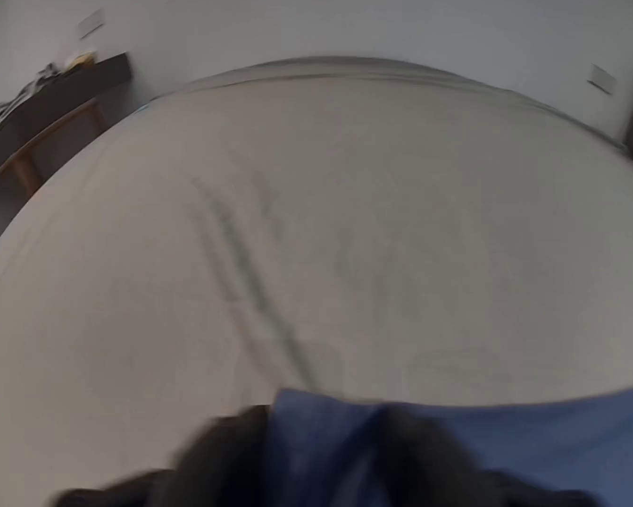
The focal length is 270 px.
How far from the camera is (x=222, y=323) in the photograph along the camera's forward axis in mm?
139

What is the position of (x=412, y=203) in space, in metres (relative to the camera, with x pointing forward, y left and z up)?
(0.205, -0.076, 0.042)

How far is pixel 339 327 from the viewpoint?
0.438 ft

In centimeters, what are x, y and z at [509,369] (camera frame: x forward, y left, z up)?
(10.8, -10.3, -5.8)

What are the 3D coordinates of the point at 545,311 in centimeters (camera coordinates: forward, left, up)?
(13.0, -15.1, -3.2)

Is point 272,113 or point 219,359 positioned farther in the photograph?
point 272,113

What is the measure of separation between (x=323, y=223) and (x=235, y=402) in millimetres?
130

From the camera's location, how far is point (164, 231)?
0.654ft

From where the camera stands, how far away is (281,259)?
168 mm

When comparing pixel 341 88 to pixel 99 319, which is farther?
pixel 341 88

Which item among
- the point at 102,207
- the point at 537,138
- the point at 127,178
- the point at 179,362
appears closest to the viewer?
the point at 179,362

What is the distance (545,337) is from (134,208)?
0.357m

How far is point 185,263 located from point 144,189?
0.510 feet

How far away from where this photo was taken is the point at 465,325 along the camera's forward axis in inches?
5.10

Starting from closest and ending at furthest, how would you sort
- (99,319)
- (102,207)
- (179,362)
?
1. (179,362)
2. (99,319)
3. (102,207)

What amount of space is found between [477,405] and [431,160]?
0.779 feet

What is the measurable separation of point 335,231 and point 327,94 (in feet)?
1.301

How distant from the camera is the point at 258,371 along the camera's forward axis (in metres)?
0.119

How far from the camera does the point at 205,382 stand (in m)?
0.115

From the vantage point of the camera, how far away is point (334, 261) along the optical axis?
16.5cm

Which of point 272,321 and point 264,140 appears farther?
point 264,140

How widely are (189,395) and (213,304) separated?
0.054m

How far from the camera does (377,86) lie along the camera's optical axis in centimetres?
51.8
